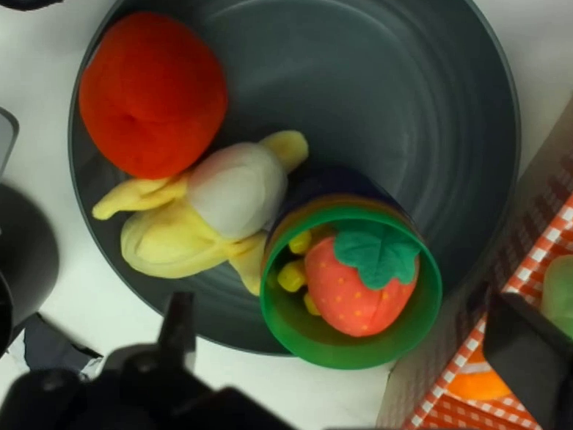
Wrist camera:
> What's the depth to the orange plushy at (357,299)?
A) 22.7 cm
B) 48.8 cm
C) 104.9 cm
A
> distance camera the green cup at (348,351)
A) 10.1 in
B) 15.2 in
A
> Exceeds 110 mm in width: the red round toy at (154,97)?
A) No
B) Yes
A
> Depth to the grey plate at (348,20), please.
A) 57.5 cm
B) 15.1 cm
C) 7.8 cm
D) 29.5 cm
D
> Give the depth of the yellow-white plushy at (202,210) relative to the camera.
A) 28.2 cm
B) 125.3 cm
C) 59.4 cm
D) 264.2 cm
A
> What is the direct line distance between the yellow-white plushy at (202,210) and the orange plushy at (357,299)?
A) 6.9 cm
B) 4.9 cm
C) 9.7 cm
C
